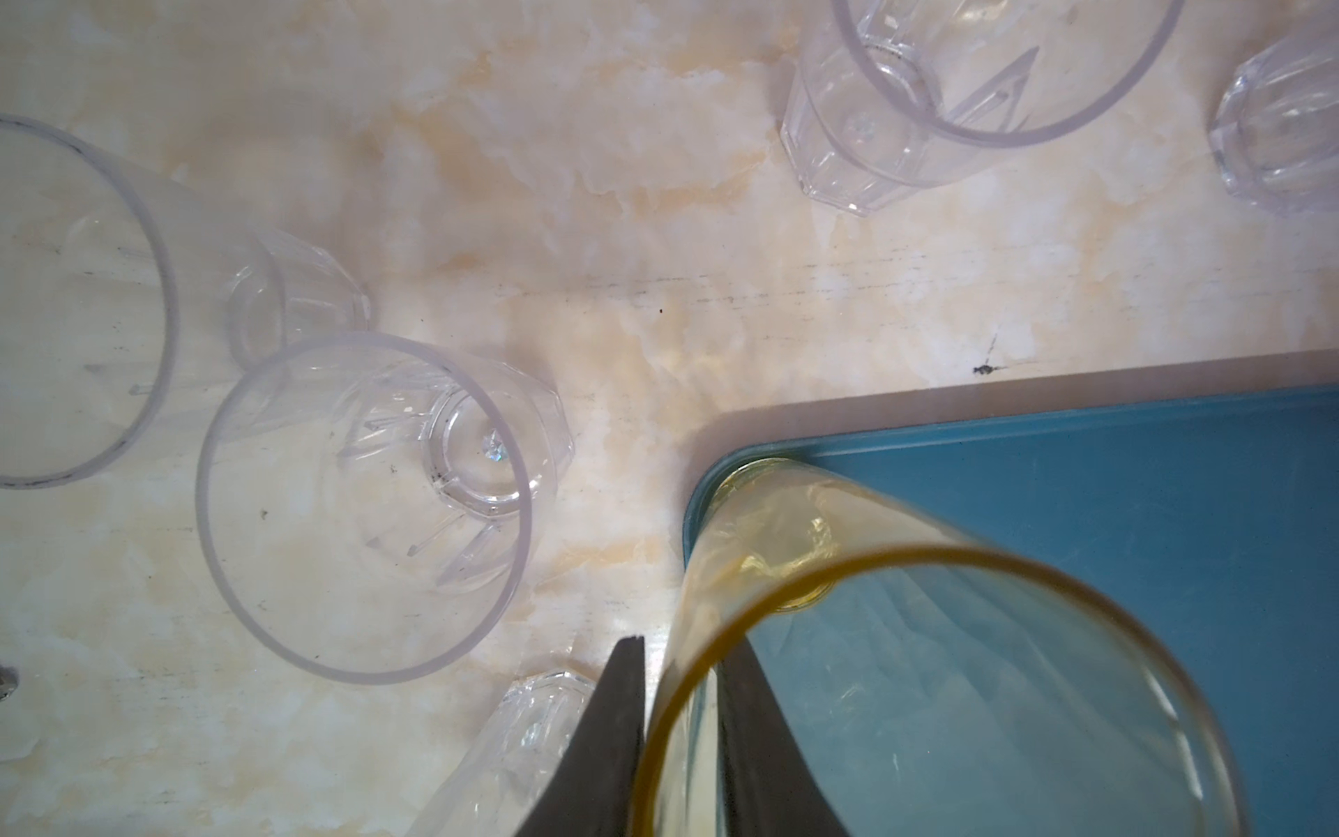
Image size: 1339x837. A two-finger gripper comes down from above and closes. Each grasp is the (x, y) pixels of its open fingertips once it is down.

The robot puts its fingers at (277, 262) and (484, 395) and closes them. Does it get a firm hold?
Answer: No

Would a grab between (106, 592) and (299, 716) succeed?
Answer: No

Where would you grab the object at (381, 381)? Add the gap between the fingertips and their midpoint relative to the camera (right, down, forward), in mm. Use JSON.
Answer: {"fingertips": [[310, 327], [379, 425]], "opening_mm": 33, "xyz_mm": [-97, -7, 138]}

